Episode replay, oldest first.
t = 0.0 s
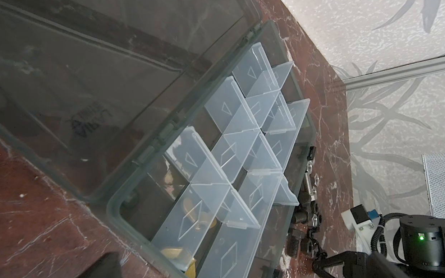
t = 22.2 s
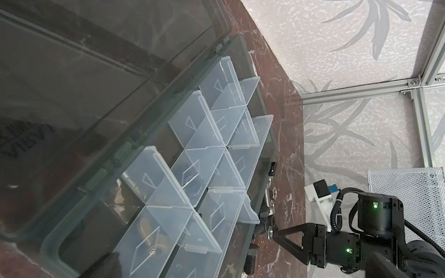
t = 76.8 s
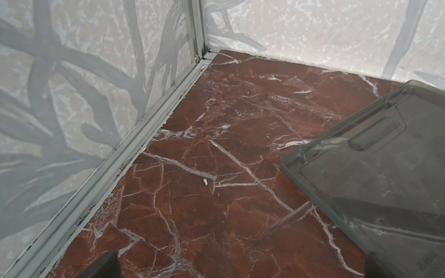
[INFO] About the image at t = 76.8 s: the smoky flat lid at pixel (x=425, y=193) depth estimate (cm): 26
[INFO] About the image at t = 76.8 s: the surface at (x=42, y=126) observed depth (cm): 30
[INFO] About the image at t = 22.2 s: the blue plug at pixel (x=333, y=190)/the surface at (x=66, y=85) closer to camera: surface at (x=66, y=85)
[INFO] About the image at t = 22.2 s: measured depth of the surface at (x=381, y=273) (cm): 8
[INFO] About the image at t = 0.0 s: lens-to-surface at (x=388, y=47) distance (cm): 64
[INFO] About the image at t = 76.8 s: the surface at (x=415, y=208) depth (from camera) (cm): 25
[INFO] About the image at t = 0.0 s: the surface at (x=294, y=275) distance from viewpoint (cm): 40
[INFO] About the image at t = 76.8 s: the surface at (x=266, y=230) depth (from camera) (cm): 25
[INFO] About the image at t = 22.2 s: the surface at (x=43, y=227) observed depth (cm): 13
